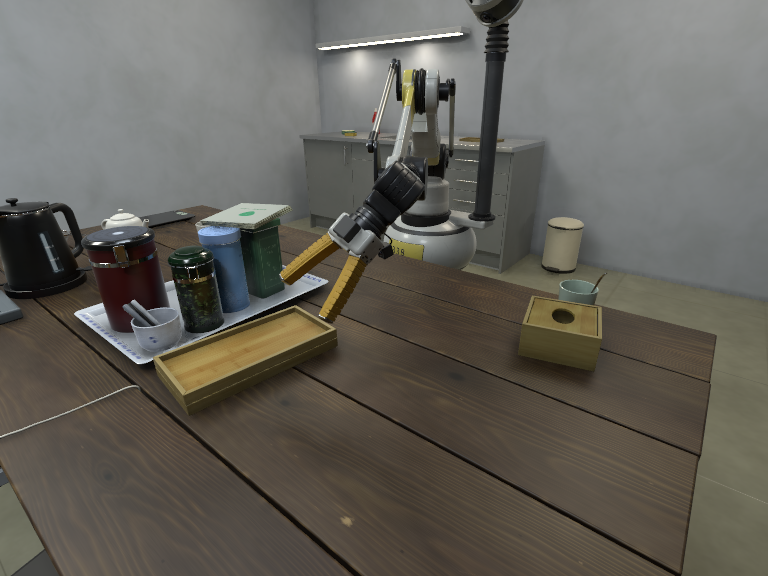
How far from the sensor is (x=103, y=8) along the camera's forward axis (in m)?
2.860

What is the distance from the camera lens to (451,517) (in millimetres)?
504

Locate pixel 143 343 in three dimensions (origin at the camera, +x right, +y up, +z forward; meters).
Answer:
(-0.468, -0.108, 0.819)

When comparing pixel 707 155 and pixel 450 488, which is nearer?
pixel 450 488

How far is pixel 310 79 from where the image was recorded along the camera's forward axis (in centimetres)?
432.9

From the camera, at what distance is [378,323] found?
94.3 cm

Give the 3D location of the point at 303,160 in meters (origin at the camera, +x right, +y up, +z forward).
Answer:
(-0.865, 1.370, 4.518)

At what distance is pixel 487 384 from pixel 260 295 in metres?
0.600

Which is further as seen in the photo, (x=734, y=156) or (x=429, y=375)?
(x=734, y=156)

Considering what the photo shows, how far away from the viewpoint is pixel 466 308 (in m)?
1.006

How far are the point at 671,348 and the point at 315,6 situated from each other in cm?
454.7

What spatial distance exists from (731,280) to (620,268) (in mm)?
653

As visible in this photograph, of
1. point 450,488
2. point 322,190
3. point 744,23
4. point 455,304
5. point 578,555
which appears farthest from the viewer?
point 322,190

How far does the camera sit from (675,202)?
111.19 inches

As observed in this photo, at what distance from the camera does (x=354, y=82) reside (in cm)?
413.1

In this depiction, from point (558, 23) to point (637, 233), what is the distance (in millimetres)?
1568

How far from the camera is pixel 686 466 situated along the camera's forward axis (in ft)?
1.871

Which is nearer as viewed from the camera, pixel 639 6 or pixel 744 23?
pixel 744 23

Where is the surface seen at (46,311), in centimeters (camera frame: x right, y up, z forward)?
(-81.4, -5.7, 101.4)

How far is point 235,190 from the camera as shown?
3975mm

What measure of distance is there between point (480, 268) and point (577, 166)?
1029mm

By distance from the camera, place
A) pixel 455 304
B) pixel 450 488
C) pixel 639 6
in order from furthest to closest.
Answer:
pixel 639 6 → pixel 455 304 → pixel 450 488

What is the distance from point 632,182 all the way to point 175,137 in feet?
11.515
